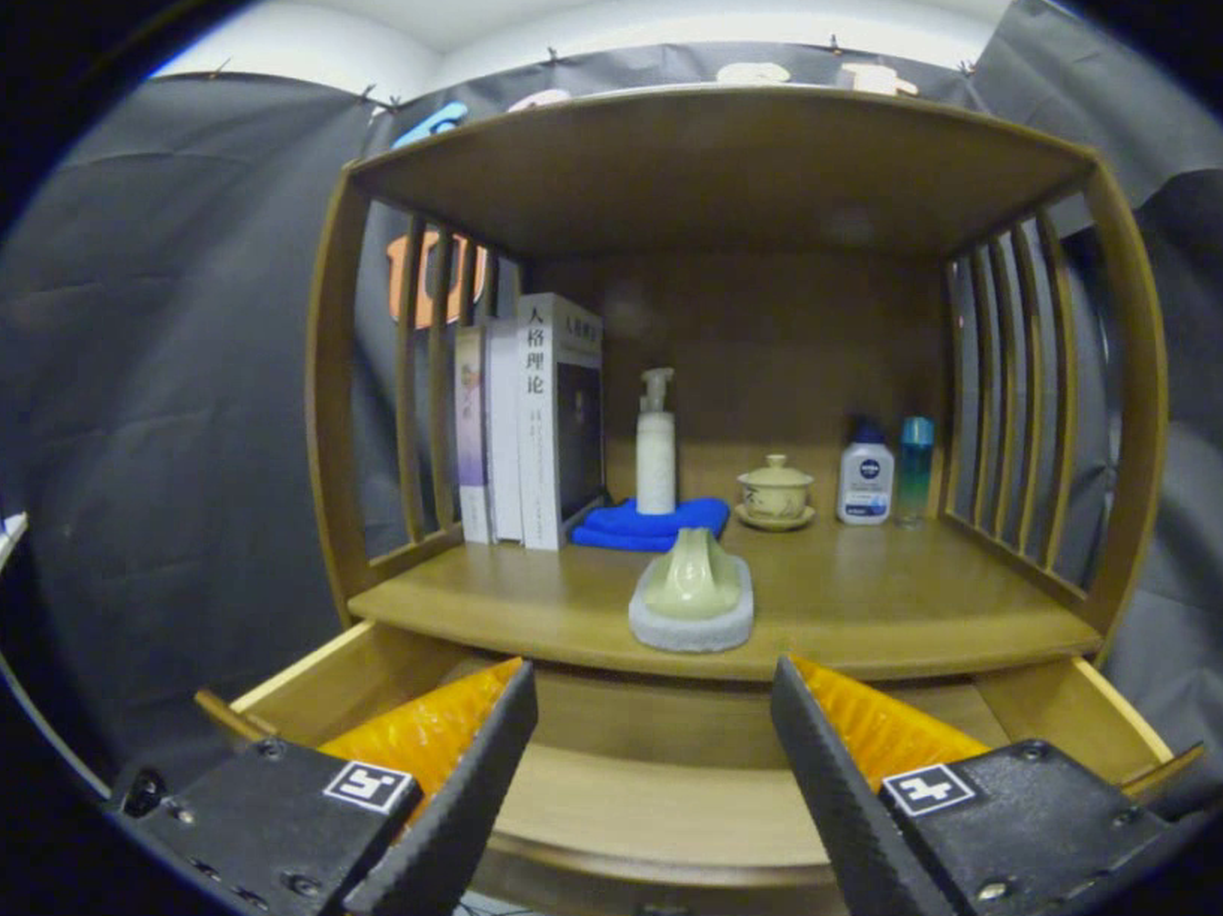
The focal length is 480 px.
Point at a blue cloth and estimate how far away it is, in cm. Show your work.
Pixel: (615, 529)
Edges: (578, 525), (723, 525)
Apparent size = 723 - 578 = 145 px
Actual size: about 13.9 cm
Depth = focal length * actual size / apparent size = 480 * 13.9 / 145 = 46.0 cm
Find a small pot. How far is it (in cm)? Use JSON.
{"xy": [776, 484], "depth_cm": 46.3}
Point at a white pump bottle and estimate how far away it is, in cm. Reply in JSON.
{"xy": [656, 458], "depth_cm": 51.6}
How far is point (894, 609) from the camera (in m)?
0.273
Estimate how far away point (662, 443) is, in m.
0.515
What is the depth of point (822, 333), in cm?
50.5
